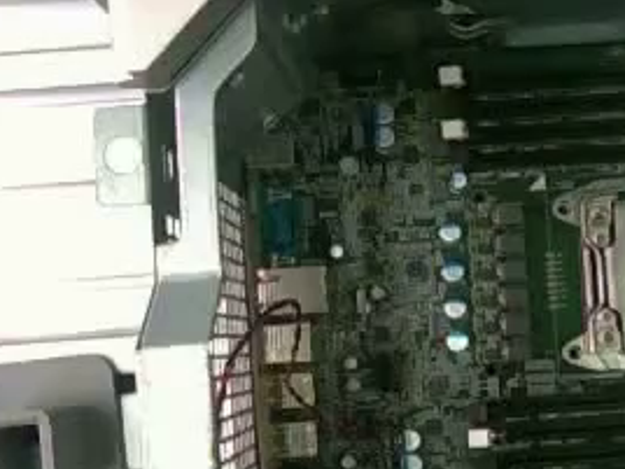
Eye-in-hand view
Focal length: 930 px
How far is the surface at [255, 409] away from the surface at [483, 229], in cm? 11.0 cm.
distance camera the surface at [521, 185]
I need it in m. 0.353 m.
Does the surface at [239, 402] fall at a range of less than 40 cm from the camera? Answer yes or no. Yes.
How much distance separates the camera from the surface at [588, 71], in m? 0.353 m.
